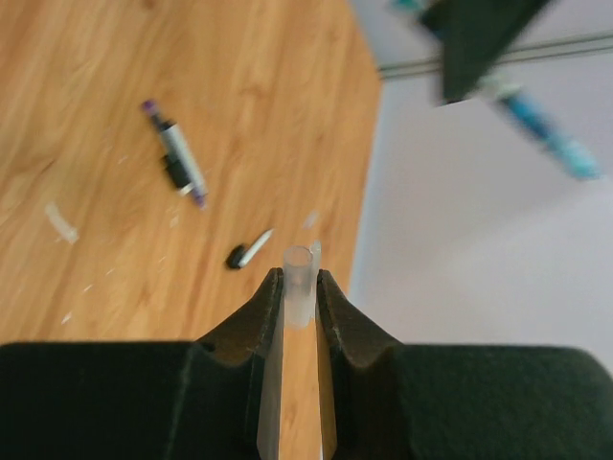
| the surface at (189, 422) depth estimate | 33 mm |
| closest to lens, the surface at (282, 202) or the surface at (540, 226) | the surface at (282, 202) |
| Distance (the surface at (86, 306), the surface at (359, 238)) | 611 mm |
